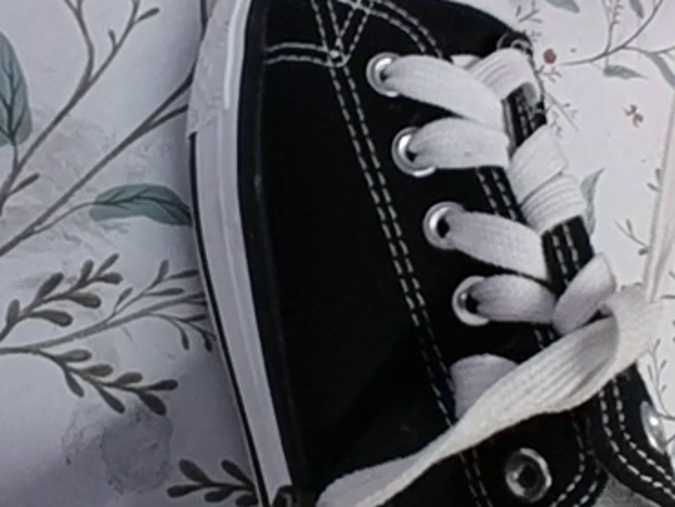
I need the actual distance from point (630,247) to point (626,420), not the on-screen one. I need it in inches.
4.3
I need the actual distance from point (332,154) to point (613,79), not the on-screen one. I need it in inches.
6.4
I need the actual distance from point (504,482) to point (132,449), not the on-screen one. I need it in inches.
2.9
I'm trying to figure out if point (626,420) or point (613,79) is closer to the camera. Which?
point (626,420)
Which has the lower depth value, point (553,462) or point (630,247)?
point (553,462)
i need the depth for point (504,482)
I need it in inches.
4.1
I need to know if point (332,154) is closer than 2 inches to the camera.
No
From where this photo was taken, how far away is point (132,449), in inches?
4.7
